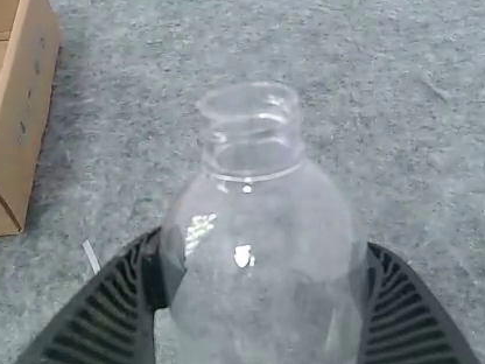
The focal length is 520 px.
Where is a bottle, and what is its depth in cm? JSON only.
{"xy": [262, 256], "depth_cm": 11.1}
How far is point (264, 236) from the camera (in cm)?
11.2
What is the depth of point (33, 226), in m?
0.27
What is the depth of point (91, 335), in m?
0.09
